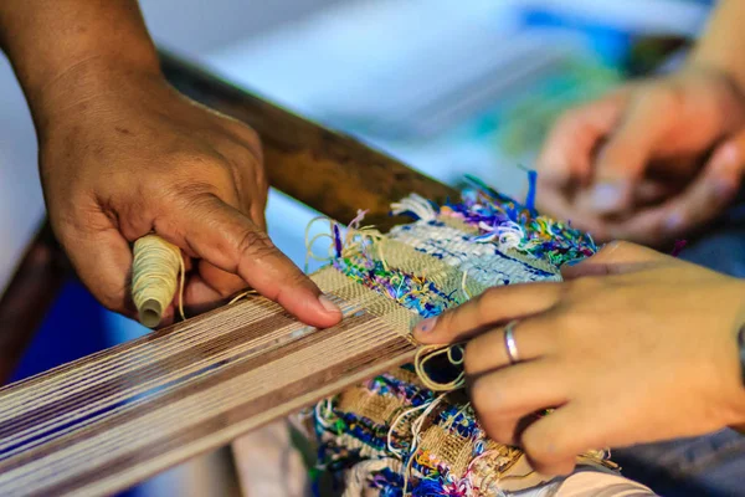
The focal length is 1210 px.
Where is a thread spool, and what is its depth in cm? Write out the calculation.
Location: (154, 277)
Endpoints: (149, 327), (157, 235)
Apparent span = √((157 − 149)² + (327 − 235)²) = 92 px
True span ≈ 4.4 cm
Distance from the camera = focal length × true span ÷ apparent span = 1210 × 4.4 ÷ 92 = 57.9 cm
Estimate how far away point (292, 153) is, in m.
0.71
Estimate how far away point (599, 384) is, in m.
0.49
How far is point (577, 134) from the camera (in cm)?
83.8
